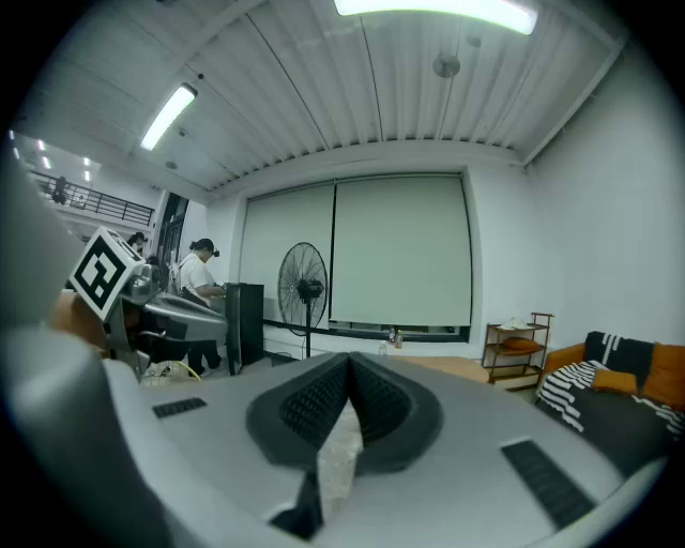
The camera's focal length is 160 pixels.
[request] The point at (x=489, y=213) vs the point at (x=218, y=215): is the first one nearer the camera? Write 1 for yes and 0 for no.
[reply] 1
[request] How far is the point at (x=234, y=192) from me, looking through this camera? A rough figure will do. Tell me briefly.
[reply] 2.5 meters from the camera.
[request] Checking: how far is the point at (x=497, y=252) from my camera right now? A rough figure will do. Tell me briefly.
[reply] Somewhere near 1.5 meters.
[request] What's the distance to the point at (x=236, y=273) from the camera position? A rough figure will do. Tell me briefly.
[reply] Estimated at 2.5 meters.
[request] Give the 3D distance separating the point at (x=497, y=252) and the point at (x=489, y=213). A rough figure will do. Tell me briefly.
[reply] I get 0.5 meters.
